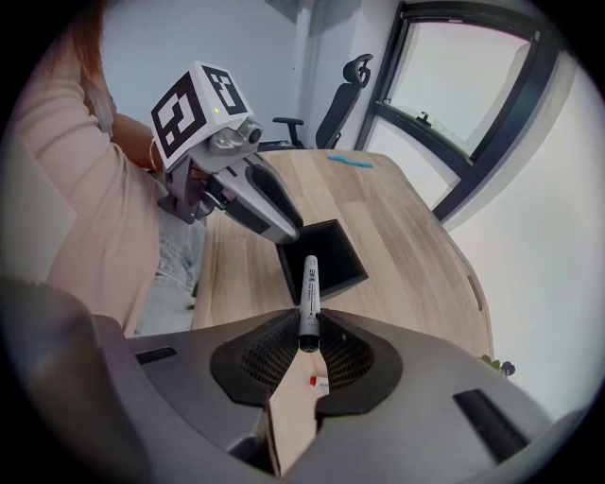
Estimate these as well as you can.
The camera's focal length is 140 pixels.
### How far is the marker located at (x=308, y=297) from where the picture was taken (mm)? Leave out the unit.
119

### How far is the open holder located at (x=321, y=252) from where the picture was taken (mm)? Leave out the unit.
219

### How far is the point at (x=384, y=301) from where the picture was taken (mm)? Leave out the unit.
253

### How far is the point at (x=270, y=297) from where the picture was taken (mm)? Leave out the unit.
237

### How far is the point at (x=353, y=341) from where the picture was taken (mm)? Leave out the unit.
66

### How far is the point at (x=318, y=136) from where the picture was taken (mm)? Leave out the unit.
848

